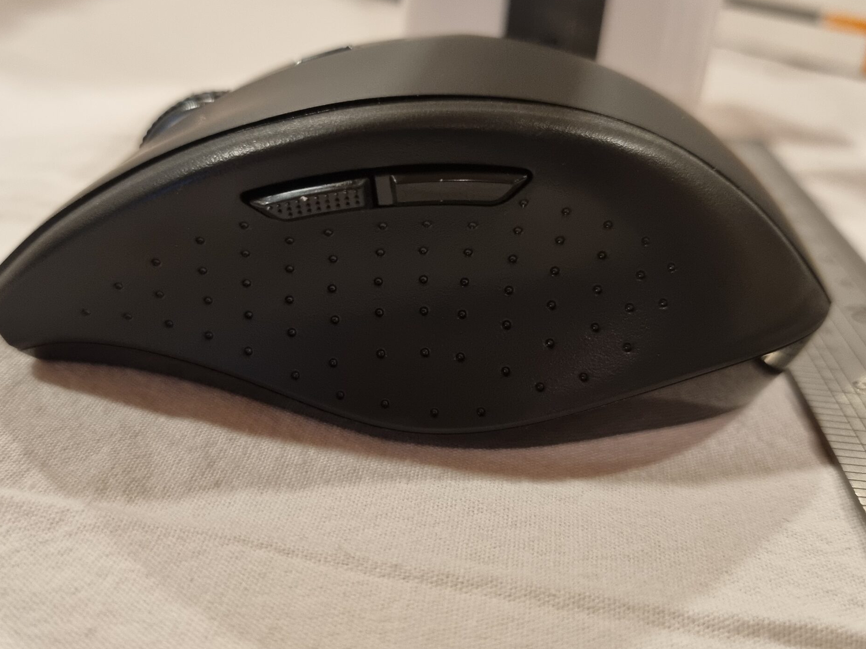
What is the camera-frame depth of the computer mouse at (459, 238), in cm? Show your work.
Opposite edges: (98, 180), (804, 344)
Actual size across the line of sight ≈ 10.8 cm
Size in the image = √((804 − 98)² + (344 − 180)²) = 725 px
Focal length ≈ 890 px
Distance from the camera = focal length × actual size / size in the image = 890 × 10.8 / 725 = 13.3 cm
